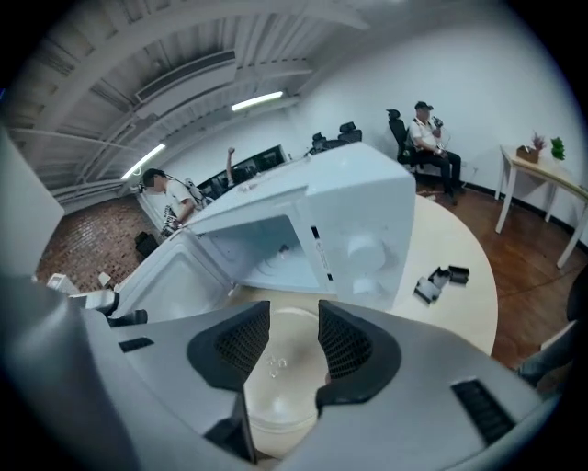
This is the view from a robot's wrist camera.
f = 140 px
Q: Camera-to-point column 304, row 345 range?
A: 231 mm
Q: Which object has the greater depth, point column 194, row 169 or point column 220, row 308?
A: point column 194, row 169
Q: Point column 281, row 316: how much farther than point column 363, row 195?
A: 195 mm
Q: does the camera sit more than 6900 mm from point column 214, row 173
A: no
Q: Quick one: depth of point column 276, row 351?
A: 236 mm
